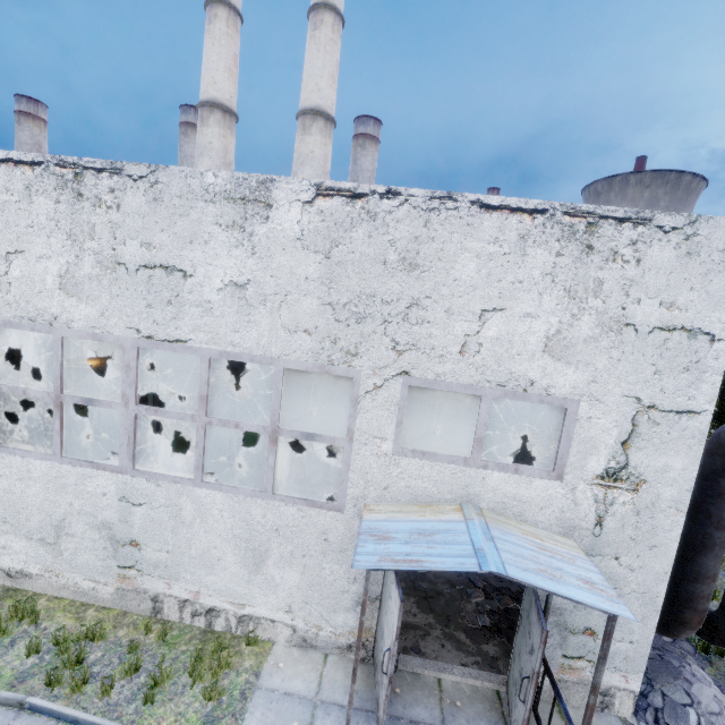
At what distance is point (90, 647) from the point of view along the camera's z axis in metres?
6.10

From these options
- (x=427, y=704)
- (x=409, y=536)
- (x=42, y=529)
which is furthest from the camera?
(x=42, y=529)

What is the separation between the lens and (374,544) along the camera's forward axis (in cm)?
491

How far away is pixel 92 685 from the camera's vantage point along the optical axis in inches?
218

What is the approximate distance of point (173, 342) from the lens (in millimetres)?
6082

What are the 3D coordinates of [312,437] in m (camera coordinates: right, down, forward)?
(-0.84, 1.26, 6.07)

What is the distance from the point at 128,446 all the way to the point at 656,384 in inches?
341

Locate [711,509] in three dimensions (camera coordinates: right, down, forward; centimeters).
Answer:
(574, 241, 595)

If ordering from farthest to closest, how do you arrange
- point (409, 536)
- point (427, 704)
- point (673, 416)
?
point (427, 704) → point (673, 416) → point (409, 536)

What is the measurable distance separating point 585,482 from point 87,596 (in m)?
9.18

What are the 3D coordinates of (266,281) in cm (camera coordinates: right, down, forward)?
(-153, -129, 579)

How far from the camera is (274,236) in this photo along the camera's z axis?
5.68 metres

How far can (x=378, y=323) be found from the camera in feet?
18.6

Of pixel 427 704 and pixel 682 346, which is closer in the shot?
pixel 682 346

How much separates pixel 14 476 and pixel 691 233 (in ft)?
39.0

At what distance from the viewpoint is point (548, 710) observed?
600cm

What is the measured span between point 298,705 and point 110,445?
11609 millimetres

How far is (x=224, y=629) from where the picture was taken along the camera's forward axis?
6680 mm

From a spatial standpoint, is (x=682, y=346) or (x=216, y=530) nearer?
(x=682, y=346)

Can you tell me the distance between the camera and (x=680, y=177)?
77812mm

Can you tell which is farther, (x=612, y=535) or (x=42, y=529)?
(x=42, y=529)

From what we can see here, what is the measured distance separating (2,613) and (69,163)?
794 centimetres

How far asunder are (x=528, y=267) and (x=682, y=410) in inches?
122
